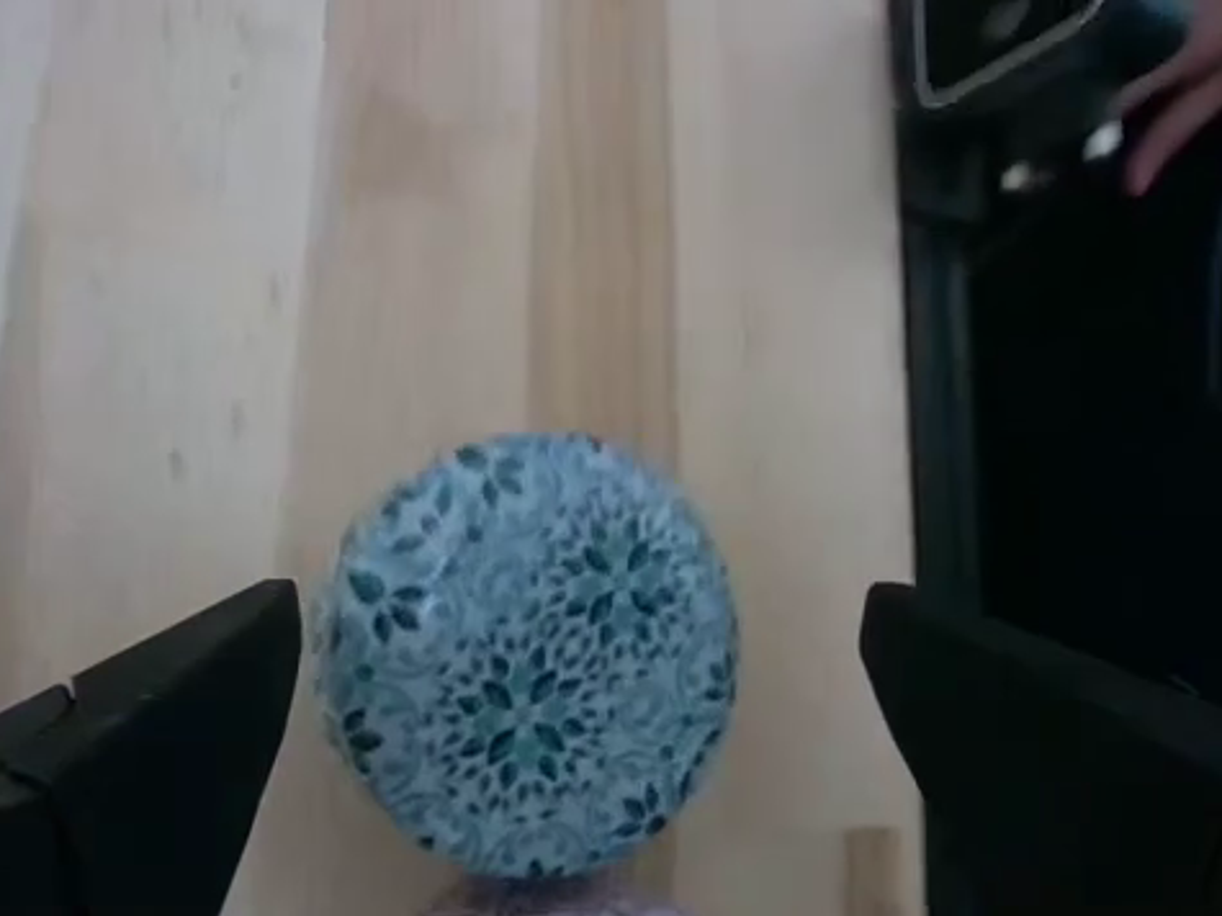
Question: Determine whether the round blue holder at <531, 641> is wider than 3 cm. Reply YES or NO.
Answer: YES

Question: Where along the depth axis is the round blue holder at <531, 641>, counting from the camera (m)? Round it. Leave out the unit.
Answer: 0.11

